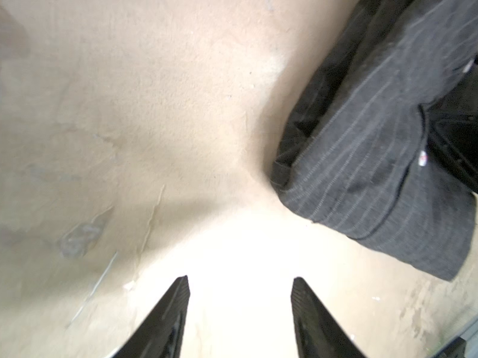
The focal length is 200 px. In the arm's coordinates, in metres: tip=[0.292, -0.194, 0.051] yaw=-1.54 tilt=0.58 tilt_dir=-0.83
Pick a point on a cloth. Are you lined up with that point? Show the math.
Cloth: at (350, 177)
Going straight down, the gripper lands at: (211, 253)
Error right in the image ≈ 0.086 m
Error up in the image ≈ 0.044 m
Image right, in the arm's axes = (cos(yaw), sin(yaw)) = (cos(-1.54), sin(-1.54)) = (0.031, -1.000)
Image up, in the arm's axes = (-sin(yaw), cos(yaw)) = (1.000, 0.031)
Move = error right × image right + error up × image up = 0.086 × (0.031, -1.000) + 0.044 × (1.000, 0.031) = (0.047, -0.085) m
New position = tip + move = (0.292, -0.194) + (0.047, -0.085) = (0.339, -0.279) m
Length of the move = √(0.047² + (-0.085)²) = 0.097 m
Lined up (within 0.02 m)? 0.097 ≥ 0.02, so no
